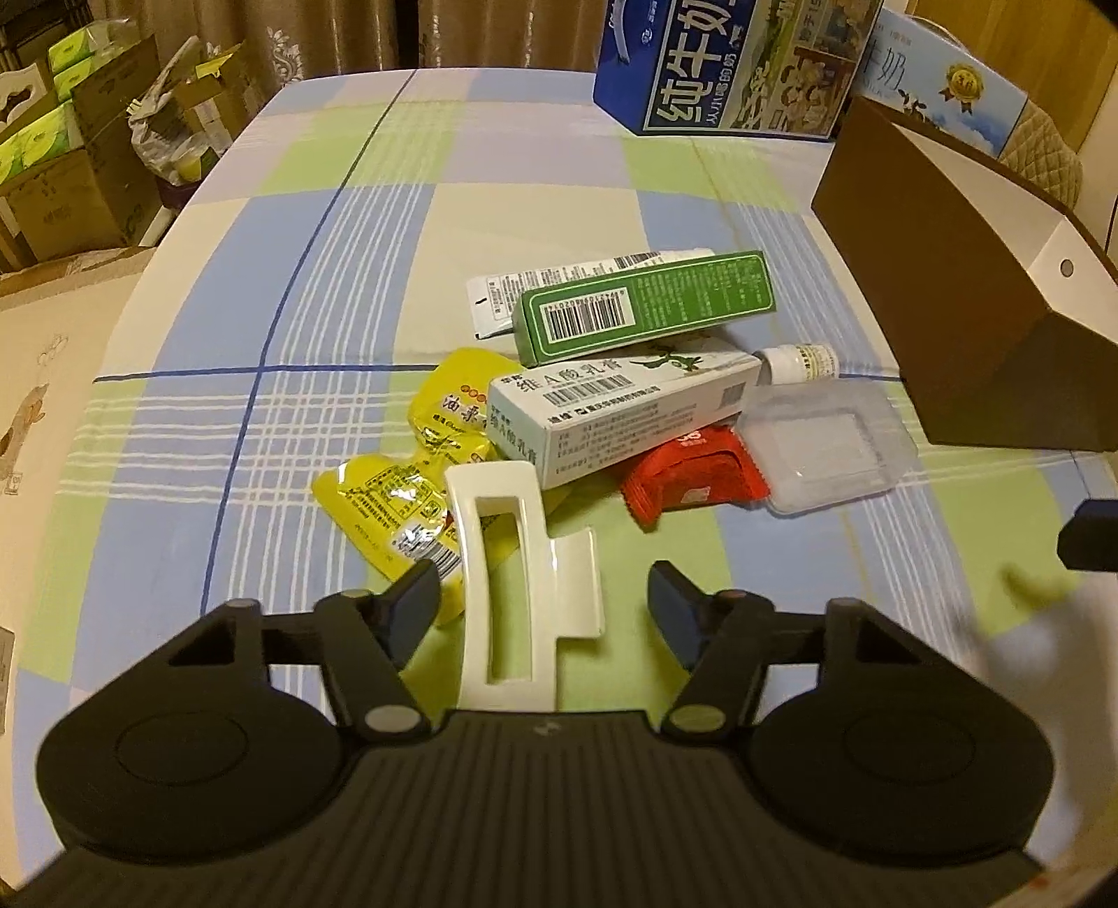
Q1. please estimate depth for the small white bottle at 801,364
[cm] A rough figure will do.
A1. 25 cm

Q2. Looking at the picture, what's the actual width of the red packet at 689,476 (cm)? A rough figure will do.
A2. 3 cm

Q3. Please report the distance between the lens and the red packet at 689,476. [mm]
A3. 210 mm

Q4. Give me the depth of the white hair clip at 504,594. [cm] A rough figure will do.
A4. 20 cm

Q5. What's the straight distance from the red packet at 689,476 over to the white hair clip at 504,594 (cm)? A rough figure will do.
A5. 9 cm

